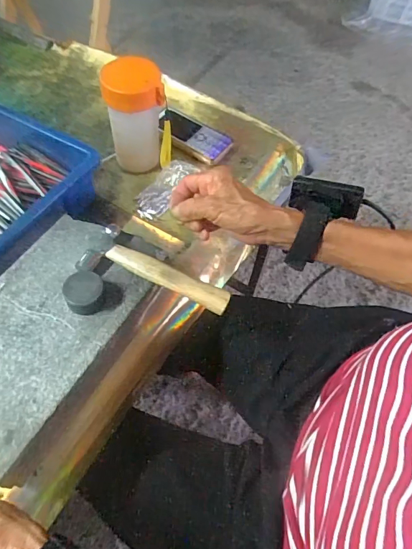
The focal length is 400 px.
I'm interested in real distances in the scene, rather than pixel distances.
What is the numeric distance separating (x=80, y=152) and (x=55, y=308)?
0.206m

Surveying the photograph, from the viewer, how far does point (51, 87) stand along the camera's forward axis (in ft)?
2.097

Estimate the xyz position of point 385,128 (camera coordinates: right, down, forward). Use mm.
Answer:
(658, -545, 1546)

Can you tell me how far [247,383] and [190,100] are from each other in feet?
1.450

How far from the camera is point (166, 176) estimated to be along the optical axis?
21.64 inches

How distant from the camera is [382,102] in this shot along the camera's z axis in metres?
1.670

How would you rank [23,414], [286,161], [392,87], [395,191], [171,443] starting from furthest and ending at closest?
[392,87] → [395,191] → [286,161] → [171,443] → [23,414]

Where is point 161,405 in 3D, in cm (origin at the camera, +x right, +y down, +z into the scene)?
(-10.4, 30.0, 91.9)

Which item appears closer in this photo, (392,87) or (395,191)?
(395,191)

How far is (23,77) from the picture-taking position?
2.136ft

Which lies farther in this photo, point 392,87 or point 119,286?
point 392,87

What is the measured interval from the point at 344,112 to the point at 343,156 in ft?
0.884

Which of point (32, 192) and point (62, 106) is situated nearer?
point (32, 192)

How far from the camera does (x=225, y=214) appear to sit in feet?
1.300

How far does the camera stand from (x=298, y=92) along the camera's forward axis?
165.4 cm

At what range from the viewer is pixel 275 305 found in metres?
0.520

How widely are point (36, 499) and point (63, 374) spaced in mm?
114

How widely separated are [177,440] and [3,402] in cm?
19.7

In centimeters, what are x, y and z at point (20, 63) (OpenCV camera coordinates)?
(-32.0, -36.2, 67.1)

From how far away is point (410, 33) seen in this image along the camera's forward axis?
1.872 m

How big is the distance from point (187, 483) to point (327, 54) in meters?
1.890

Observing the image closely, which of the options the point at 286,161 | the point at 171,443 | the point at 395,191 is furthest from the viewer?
the point at 395,191

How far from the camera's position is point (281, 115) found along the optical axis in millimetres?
1511
